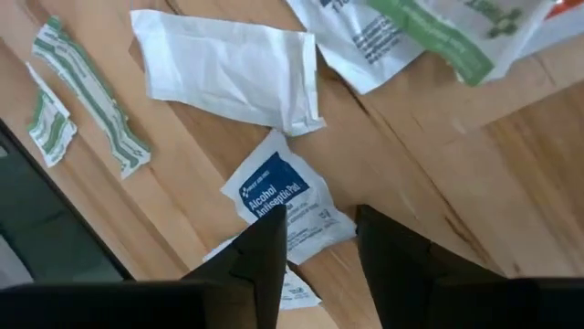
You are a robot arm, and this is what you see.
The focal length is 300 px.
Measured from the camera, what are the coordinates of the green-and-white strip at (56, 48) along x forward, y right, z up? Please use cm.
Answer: (15.3, -12.6, 6.0)
